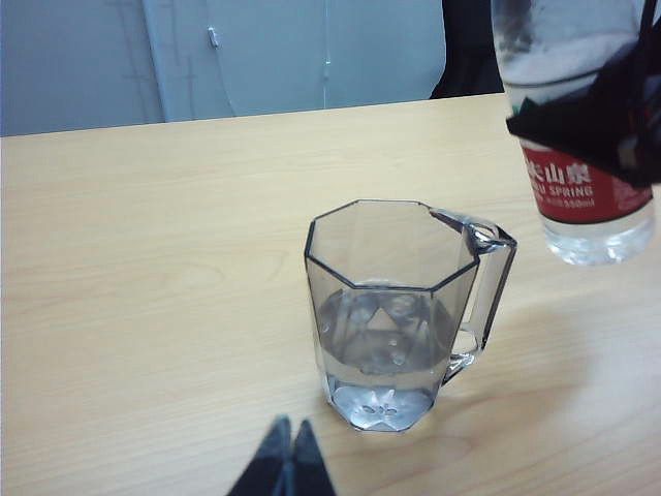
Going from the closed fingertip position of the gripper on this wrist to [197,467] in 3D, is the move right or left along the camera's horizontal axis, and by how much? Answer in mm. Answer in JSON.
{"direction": "left", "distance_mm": 61}

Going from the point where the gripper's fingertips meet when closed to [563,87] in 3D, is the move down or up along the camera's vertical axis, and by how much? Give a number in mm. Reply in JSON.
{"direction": "up", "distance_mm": 121}

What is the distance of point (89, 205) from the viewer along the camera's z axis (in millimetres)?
457

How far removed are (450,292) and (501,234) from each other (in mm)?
63

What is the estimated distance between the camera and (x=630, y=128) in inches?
9.45

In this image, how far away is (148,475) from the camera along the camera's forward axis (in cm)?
22.9

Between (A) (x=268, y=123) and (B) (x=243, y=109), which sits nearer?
(A) (x=268, y=123)

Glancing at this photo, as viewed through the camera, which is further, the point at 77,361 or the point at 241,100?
the point at 241,100

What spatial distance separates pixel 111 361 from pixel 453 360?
0.676 feet

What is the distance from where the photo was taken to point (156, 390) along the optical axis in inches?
10.70

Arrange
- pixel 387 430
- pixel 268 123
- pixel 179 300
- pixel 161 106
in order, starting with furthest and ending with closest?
pixel 161 106 → pixel 268 123 → pixel 179 300 → pixel 387 430

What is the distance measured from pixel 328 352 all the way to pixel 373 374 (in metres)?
0.02

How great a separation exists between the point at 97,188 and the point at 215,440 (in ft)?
1.13

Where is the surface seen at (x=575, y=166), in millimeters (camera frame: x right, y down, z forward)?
(132, -46, 262)

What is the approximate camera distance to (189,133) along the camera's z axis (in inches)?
24.51

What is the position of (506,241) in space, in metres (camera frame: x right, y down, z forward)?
(0.083, -0.004, 0.234)

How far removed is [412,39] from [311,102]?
46.3 cm

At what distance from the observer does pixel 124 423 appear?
0.831 ft

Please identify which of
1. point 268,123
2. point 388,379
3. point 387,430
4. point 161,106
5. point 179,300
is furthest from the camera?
point 161,106

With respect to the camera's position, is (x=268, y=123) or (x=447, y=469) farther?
(x=268, y=123)

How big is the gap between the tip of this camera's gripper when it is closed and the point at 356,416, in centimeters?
15.6

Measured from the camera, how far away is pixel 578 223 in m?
0.28

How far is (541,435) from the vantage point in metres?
0.25

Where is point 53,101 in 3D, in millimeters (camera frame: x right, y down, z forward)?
(-974, -502, 1603)

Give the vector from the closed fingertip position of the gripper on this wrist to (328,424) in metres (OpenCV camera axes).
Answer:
(0.004, 0.056, 0.158)

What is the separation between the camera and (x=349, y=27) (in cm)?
174.9

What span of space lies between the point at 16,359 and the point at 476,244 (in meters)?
0.28
